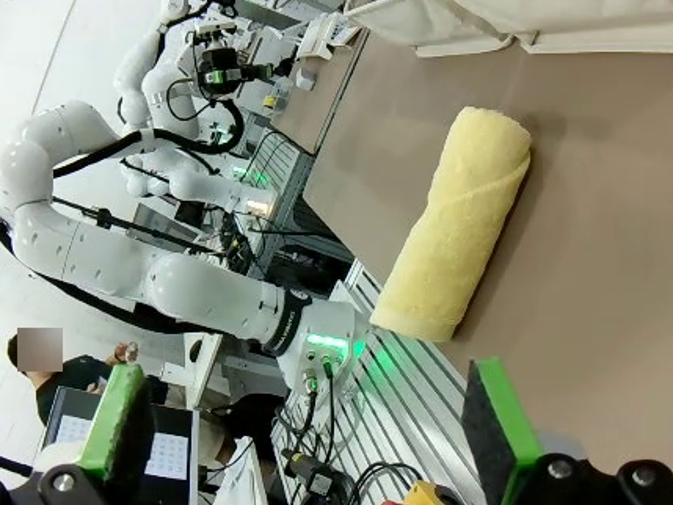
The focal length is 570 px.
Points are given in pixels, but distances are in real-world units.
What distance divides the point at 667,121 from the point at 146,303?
33.11 inches

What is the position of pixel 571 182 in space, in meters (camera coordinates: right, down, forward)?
(0.197, -0.057, 0.445)

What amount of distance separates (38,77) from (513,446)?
186.82 inches

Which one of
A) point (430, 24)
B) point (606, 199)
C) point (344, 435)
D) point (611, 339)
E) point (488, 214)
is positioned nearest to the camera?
point (611, 339)

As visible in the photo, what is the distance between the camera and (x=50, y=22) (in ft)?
12.711

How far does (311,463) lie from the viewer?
0.958 meters

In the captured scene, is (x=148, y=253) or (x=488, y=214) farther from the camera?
(x=148, y=253)

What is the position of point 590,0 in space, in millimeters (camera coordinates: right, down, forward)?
(189, -183, 363)

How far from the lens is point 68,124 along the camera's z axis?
94.9cm

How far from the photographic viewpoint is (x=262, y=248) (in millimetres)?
2095

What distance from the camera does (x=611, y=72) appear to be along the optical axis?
1.418 ft

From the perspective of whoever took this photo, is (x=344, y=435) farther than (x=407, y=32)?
Yes

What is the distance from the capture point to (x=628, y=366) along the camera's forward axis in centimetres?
33.7

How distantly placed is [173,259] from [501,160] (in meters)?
0.611

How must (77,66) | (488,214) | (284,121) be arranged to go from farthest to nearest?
(77,66)
(284,121)
(488,214)

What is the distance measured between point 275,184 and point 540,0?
193.8cm

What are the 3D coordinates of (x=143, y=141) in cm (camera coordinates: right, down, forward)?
(-38.4, -21.9, 107.6)

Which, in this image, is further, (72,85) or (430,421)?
(72,85)

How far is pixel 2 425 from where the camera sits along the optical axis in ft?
8.921

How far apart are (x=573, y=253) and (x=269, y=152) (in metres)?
2.379

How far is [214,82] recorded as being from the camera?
1.021 metres

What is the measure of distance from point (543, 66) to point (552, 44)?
0.028m

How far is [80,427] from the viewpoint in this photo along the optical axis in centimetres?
117.5
